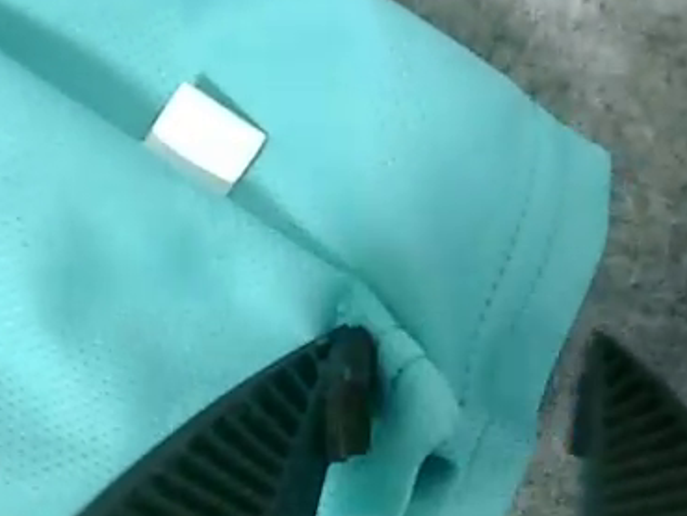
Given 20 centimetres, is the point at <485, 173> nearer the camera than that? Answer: yep
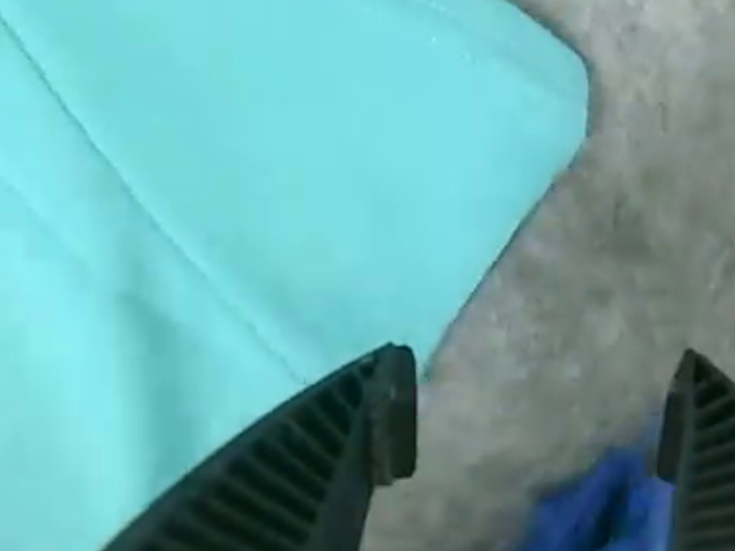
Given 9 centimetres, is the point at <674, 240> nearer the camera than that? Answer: nope
